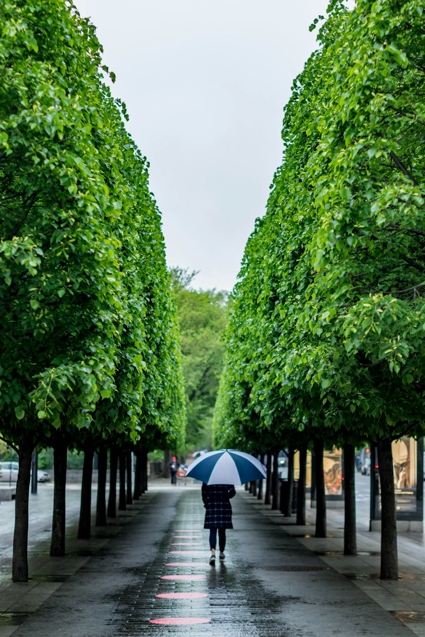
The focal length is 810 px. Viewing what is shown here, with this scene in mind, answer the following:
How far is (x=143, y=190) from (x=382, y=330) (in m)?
11.3

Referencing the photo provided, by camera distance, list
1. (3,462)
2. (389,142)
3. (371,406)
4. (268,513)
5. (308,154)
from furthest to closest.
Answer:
(3,462) > (268,513) > (308,154) > (371,406) > (389,142)

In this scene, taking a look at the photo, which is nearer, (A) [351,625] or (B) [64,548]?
(A) [351,625]

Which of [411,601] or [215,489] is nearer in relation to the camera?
[411,601]

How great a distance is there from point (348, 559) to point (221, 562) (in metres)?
2.65

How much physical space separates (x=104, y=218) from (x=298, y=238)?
3595 millimetres

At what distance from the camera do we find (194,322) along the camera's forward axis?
76.0 m

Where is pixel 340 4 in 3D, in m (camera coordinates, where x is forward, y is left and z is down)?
(13.15, -2.09, -5.13)

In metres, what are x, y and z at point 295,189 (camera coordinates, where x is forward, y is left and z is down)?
(14.10, -1.44, -2.25)

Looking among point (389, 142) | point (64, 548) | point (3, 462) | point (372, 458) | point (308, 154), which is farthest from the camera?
point (3, 462)

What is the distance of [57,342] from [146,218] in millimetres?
9174

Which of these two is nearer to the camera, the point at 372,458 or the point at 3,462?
the point at 372,458

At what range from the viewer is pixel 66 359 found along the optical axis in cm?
941

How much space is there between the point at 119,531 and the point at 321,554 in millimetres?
7871

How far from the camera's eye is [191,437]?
68375 millimetres

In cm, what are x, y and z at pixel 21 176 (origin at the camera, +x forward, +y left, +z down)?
(937, 222, -165)

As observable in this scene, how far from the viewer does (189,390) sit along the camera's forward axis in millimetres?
70625

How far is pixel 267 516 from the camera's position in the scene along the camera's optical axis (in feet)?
100

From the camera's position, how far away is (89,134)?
1033 cm

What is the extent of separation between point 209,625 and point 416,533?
15.0m

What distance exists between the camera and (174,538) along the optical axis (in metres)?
21.2

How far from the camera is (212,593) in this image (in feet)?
40.1

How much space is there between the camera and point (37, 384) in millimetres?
9680
